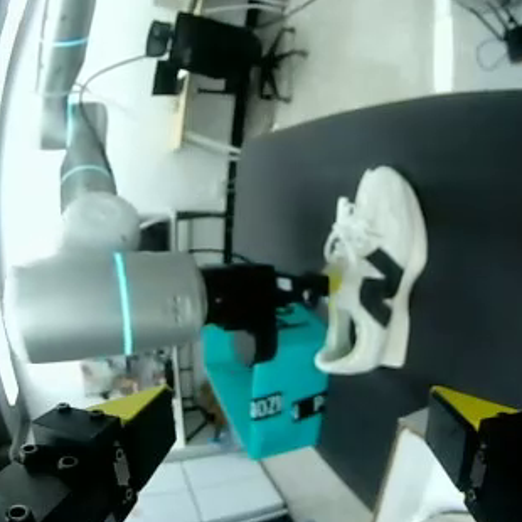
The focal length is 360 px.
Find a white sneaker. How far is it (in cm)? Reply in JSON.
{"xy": [378, 241], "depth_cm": 43.9}
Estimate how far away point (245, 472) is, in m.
3.052
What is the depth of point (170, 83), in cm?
266.2
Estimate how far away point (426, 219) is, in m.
0.450
